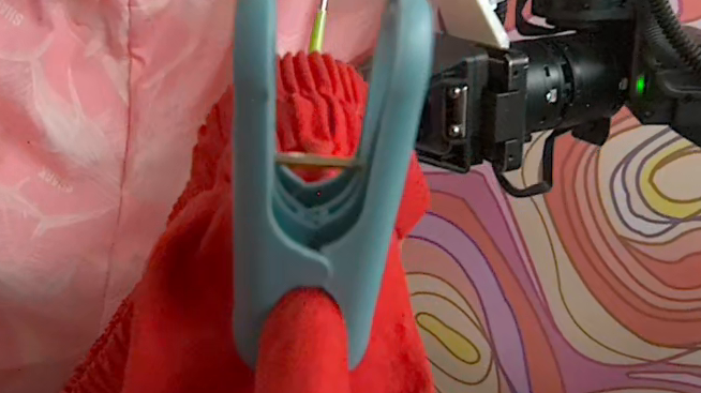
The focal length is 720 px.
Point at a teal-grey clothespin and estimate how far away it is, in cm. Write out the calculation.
Pixel: (311, 231)
Endpoints: (234, 168), (405, 180)
Span in pixels = sqrt((405 - 234)^2 + (180 - 168)^2) = 171 px
Actual span: about 2.1 cm
Depth = focal length * actual span / span in pixels = 720 * 2.1 / 171 = 8.8 cm
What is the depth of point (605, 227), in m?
0.831
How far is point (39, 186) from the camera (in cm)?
47.8
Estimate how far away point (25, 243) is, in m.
0.458
